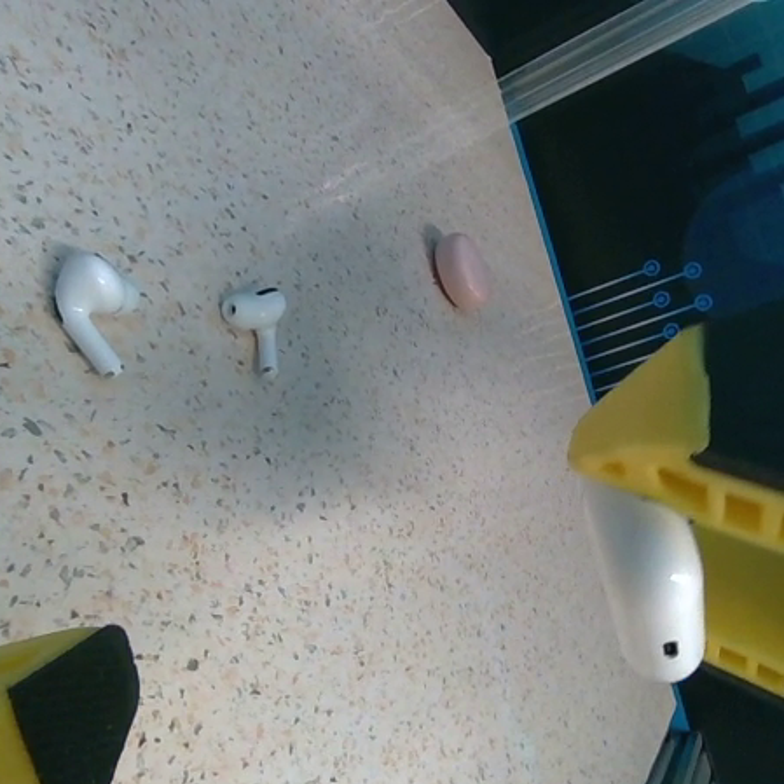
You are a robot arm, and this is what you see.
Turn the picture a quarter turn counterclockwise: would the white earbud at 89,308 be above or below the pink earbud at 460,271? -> below
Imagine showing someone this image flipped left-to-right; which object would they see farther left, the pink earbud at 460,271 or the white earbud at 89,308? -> the pink earbud
